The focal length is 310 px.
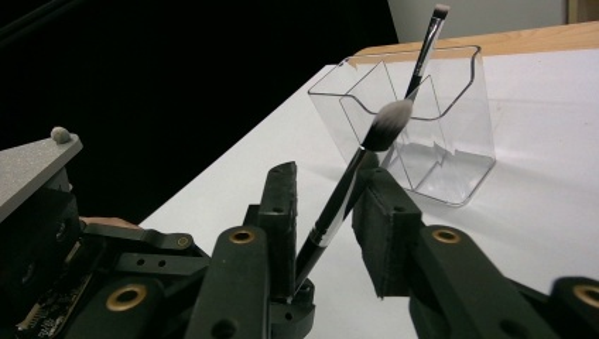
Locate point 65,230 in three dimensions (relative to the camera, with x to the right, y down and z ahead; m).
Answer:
(-0.100, 0.026, 0.130)

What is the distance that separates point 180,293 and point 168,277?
0.08 meters

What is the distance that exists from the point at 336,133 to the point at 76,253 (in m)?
0.22

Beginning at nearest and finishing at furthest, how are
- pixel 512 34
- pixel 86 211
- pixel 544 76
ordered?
pixel 544 76
pixel 512 34
pixel 86 211

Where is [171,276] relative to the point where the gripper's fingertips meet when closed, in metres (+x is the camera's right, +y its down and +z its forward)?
(-0.066, 0.042, 0.026)

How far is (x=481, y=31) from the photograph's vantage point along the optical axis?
1.30 meters

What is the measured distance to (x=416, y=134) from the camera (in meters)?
0.21

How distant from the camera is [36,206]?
121 millimetres

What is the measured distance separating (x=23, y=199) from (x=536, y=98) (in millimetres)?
366

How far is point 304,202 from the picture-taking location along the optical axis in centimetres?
32.7

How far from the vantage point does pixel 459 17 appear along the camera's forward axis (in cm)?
131.5

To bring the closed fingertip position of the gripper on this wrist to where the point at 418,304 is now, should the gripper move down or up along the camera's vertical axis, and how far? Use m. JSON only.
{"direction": "down", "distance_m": 0.023}

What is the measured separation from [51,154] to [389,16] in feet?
5.27

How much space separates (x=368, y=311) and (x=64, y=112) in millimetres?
1028

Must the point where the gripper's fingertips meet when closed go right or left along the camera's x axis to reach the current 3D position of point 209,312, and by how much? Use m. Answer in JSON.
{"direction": "left", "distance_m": 0.024}

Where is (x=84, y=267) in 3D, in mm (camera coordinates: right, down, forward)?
(-94, 43, 134)

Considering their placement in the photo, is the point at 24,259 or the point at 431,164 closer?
the point at 24,259

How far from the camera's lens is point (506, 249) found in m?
0.20

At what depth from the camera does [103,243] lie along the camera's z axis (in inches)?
5.64

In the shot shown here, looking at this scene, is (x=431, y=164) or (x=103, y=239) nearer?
(x=103, y=239)

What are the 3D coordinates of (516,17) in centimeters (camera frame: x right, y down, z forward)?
(85.2, -59.4, 119.3)

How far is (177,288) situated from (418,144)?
191mm

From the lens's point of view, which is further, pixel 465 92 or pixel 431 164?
pixel 431 164

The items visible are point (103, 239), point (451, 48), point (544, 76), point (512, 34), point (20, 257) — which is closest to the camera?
point (20, 257)

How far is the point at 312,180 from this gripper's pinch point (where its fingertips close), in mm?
237

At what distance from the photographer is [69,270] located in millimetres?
133

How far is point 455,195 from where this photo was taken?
9.00 inches
